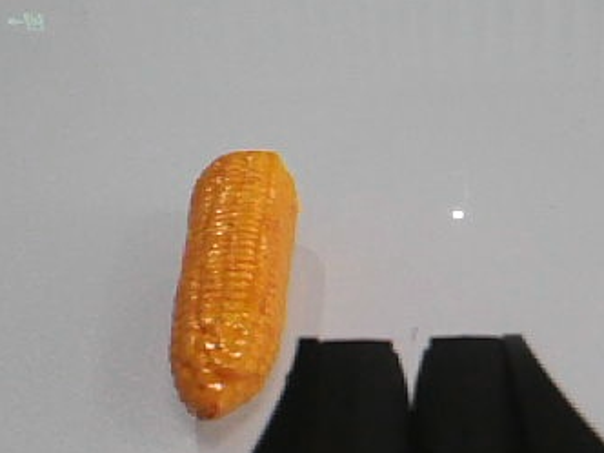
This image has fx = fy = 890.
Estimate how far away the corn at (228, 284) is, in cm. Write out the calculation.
Actual span ≈ 4.2 cm
Edge pixels: (178, 279), (290, 291)
Span in the image = √((290 − 178)² + (291 − 279)²) = 113 px
Distance from the camera = focal length × actual span / span in the image = 890 × 4.2 / 113 = 33.1 cm
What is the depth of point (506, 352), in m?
0.109
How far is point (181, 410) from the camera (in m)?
0.324
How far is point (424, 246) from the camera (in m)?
0.399
